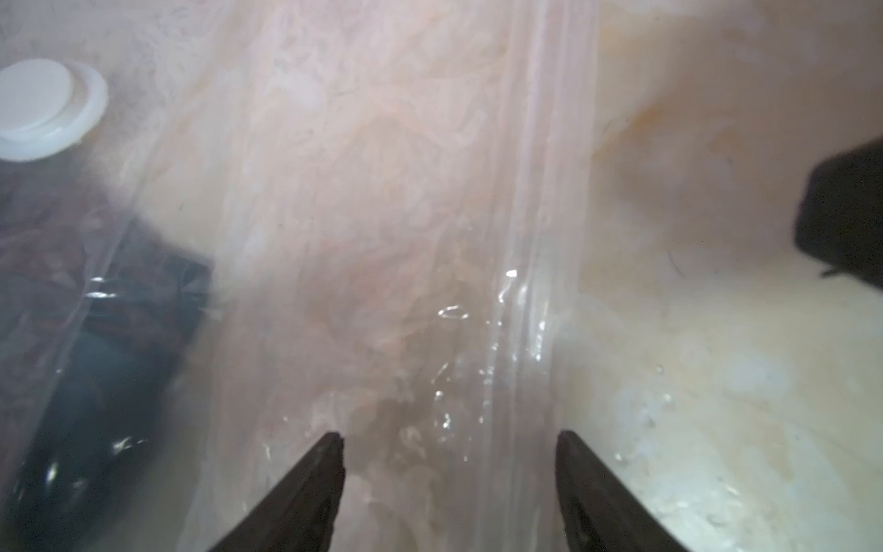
Operator: how far to strafe and how far to raise or lower to aim at the vacuum bag at column 382, row 191
Robot: 1.0 inches left, then 2.3 inches up.
Operator: What's the depth of the vacuum bag at column 382, row 191 in this frame?
Robot: 5.0 inches.
